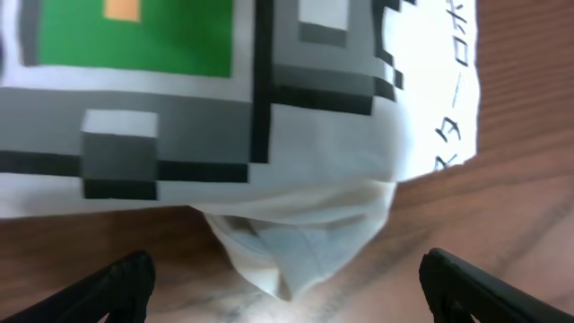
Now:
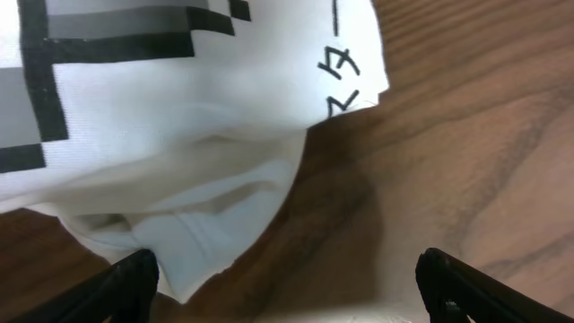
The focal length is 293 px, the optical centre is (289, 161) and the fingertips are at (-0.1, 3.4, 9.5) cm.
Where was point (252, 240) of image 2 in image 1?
[351, 256]
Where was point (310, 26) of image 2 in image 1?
[439, 99]
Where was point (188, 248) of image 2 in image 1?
[305, 256]
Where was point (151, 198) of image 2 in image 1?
[287, 213]
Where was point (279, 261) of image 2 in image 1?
[356, 275]
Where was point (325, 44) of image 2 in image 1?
[444, 115]
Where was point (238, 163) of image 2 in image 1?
[360, 196]
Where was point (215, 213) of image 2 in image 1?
[328, 231]
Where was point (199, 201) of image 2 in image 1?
[321, 221]
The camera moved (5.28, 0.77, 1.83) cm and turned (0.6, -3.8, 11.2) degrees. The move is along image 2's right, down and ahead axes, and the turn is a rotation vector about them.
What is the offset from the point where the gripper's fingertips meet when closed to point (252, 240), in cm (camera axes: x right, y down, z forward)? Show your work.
In image 1: (351, 256)
Lens distortion: small
With the camera's turn undone = (351, 256) rotated by (-0.6, 3.8, -11.2) degrees = (390, 245)
Shift in x = 390 - 252 = 138 px
Pixels from centre = 390 - 289 = 101 px
Depth = (focal length × move right - pixels from centre × move ahead) / shift = (293 × 5.28 - 101 × 1.83) / 138 = (1547.04 - 184.83) / 138 = 1362.21 / 138 = 9.9 cm
Right of the camera = (x - centre x) × depth / focal length = (252 - 289) × 9.9 / 293 = -1.3 cm
Down from the camera = (y - centre y) × depth / focal length = (240 - 161) × 9.9 / 293 = 2.7 cm
Offset = (right, down, depth) - fingertips = (-1.3, 2.7, 9.9) - (-0.1, 3.4, 9.5) = (-1.2, -0.7, 0.4) cm
Between the fingers? maybe
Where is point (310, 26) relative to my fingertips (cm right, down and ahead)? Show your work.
In image 1: (439, 99)
Lens distortion: small
With the camera's turn undone = (439, 99) rotated by (-0.6, 3.8, -11.2) degrees = (448, 69)
Shift in x = 448 - 310 = 138 px
Pixels from centre = 448 - 289 = 159 px
Depth = (focal length × move right - pixels from centre × move ahead) / shift = (293 × 5.28 - 159 × 1.83) / 138 = (1547.04 - 290.97) / 138 = 1256.07 / 138 = 9.1 cm
Right of the camera = (x - centre x) × depth / focal length = (310 - 289) × 9.1 / 293 = 0.7 cm
Down from the camera = (y - centre y) × depth / focal length = (26 - 161) × 9.1 / 293 = -4.2 cm
Offset = (right, down, depth) - fingertips = (0.7, -4.2, 9.1) - (-0.1, 3.4, 9.5) = (0.8, -7.6, -0.4) cm
Between the fingers? no
